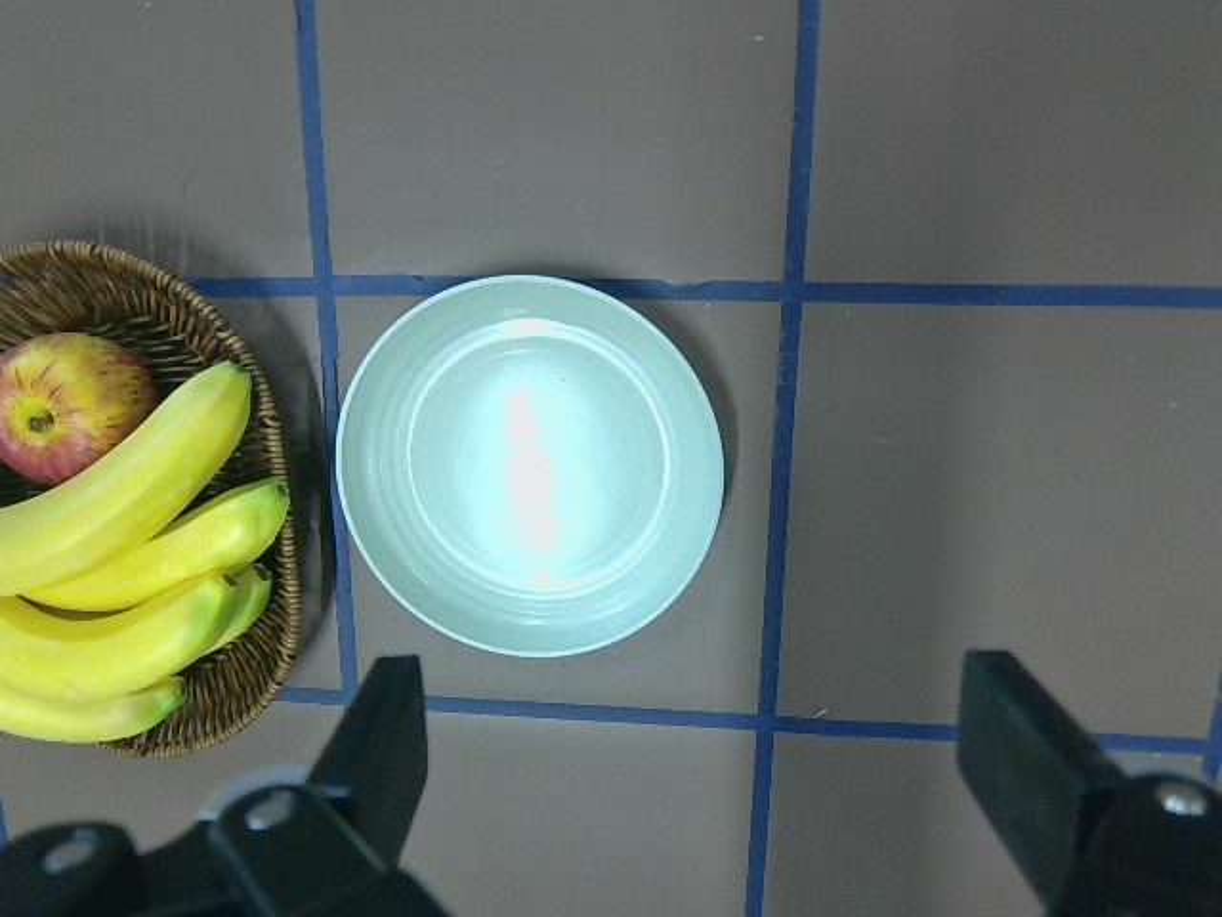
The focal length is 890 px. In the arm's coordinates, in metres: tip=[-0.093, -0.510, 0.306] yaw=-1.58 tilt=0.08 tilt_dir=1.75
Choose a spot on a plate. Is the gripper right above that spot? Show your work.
Plate: pixel (531, 467)
Going straight down, the gripper lands at: (706, 407)
Offset right in the picture ≈ -0.092 m
Offset up in the picture ≈ -0.034 m
Picture right, in the arm's axes = (cos(yaw), sin(yaw)) = (cos(-1.58), sin(-1.58)) = (-0.009, -1.000)
Picture up, in the arm's axes = (-sin(yaw), cos(yaw)) = (1.000, -0.009)
Move = offset right × picture right + offset up × picture up = -0.092 × (-0.009, -1.000) + (-0.034) × (1.000, -0.009) = (-0.033, 0.092) m
New position = tip + move = (-0.093, -0.510) + (-0.033, 0.092) = (-0.126, -0.418) m
Length of the move = √((-0.033)² + 0.092²) = 0.098 m
Lined up (within 0.02 m)? 0.098 ≥ 0.02, so no
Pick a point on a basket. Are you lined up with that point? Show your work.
Basket: pixel (90, 287)
Going straight down, the gripper lands at: (706, 407)
Offset right in the picture ≈ -0.310 m
Offset up in the picture ≈ 0.063 m
Picture right, in the arm's axes = (cos(yaw), sin(yaw)) = (cos(-1.58), sin(-1.58)) = (-0.009, -1.000)
Picture up, in the arm's axes = (-sin(yaw), cos(yaw)) = (1.000, -0.009)
Move = offset right × picture right + offset up × picture up = -0.310 × (-0.009, -1.000) + 0.063 × (1.000, -0.009) = (0.066, 0.309) m
New position = tip + move = (-0.093, -0.510) + (0.066, 0.309) = (-0.027, -0.201) m
Length of the move = √(0.066² + 0.309²) = 0.316 m
Lined up (within 0.02 m)? 0.316 ≥ 0.02, so no
